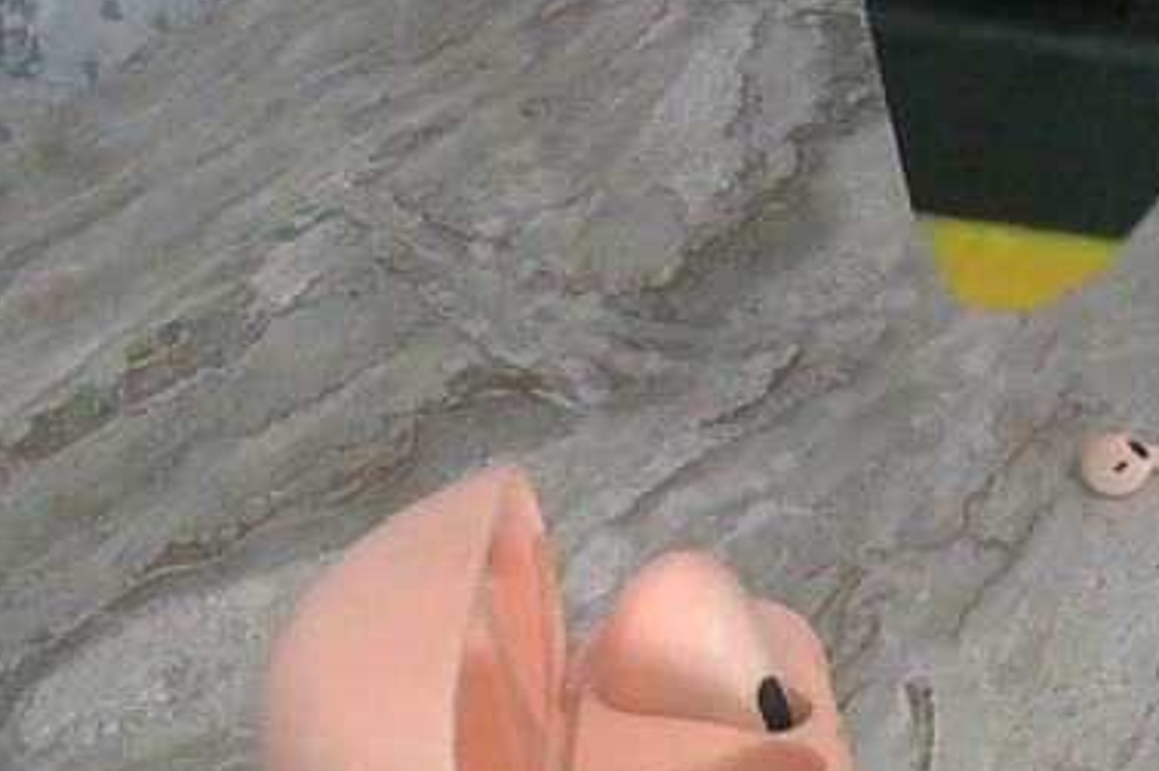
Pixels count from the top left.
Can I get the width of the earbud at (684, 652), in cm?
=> The earbud at (684, 652): about 1.3 centimetres.
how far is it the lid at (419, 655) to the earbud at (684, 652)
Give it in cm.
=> Looks like 2.4 centimetres.
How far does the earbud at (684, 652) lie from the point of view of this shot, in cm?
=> It's about 8.9 centimetres away.
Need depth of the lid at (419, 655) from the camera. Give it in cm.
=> Its depth is about 7.1 centimetres.
